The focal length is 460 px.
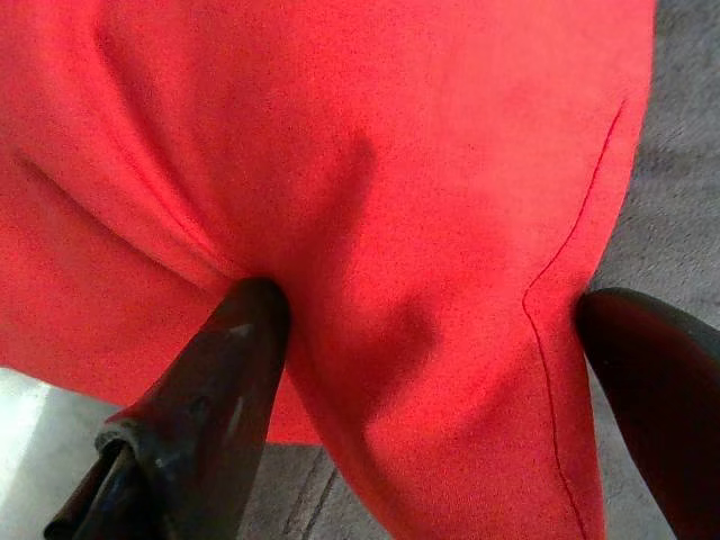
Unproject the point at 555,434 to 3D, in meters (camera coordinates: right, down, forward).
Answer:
(0.037, 0.032, 0.084)

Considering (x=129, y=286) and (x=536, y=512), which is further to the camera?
(x=129, y=286)

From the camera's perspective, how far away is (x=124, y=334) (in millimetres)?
114

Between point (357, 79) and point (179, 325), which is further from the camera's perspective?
point (179, 325)

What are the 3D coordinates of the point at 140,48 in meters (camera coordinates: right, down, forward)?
(-0.039, -0.038, 0.080)

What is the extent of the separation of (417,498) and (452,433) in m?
0.014

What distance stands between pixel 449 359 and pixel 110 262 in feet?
0.261

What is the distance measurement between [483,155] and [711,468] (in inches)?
2.24

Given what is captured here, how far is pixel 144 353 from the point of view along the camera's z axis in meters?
0.114

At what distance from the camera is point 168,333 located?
0.357 ft

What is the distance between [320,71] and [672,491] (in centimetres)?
8.7

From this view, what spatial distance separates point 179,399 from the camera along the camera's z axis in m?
0.060

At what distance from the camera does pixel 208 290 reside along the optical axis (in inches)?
3.82

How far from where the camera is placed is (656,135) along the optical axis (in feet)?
0.295

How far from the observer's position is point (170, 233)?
91 millimetres

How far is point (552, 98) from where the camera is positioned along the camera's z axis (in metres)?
0.080

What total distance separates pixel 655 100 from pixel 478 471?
0.262 feet

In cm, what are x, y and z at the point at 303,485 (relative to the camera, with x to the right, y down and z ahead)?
(-1.5, 6.2, 12.6)

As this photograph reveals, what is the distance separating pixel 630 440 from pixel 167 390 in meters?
0.079

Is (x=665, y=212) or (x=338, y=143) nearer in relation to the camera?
(x=338, y=143)

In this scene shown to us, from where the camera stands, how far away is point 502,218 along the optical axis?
0.078 meters
